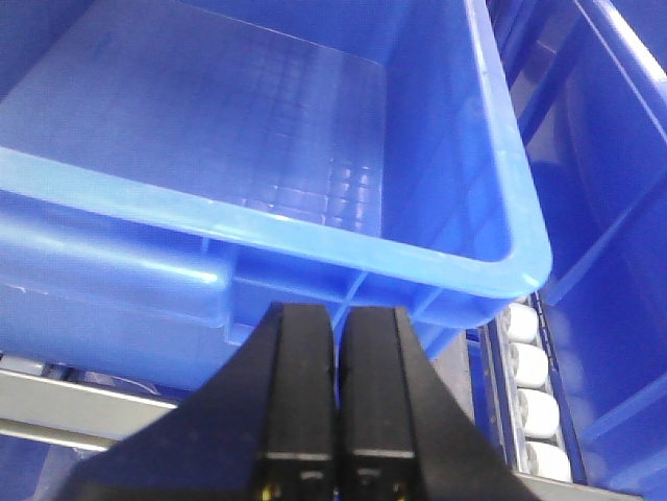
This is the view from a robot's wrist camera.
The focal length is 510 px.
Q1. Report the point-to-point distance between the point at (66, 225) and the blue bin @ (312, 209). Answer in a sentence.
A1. The real-world distance between the point at (66, 225) and the blue bin @ (312, 209) is approximately 24.8 cm.

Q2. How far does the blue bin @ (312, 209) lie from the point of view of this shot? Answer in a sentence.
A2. Looking through the camera, the blue bin @ (312, 209) is about 40.6 cm away.

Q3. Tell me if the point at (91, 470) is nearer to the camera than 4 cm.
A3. No

